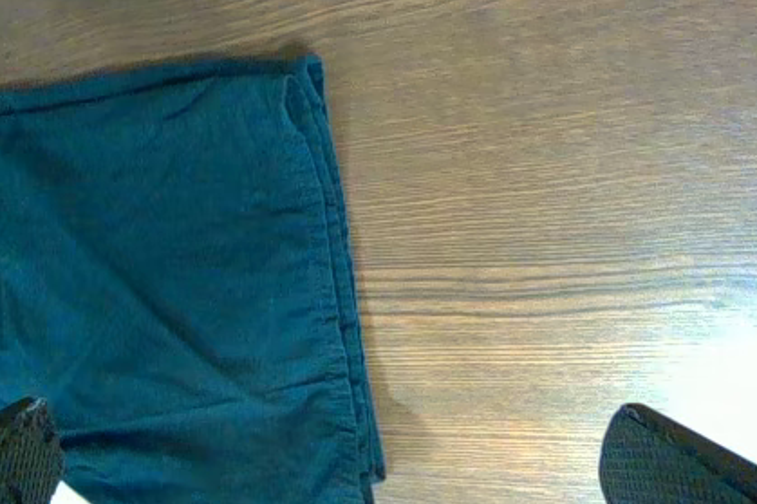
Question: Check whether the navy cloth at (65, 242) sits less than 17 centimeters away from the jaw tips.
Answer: No.

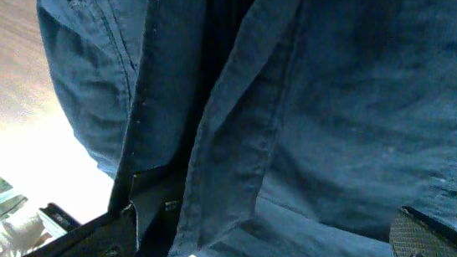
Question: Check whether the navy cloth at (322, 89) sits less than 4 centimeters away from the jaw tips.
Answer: No.

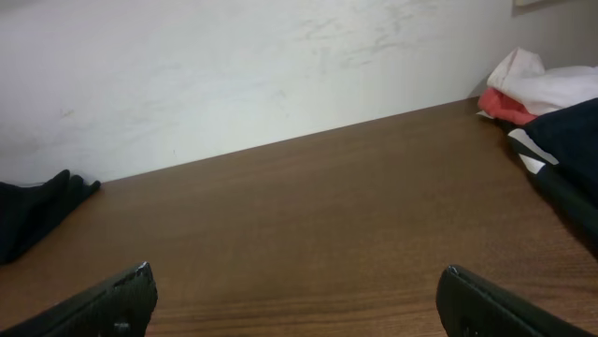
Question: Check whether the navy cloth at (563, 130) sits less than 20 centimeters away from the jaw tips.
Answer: No.

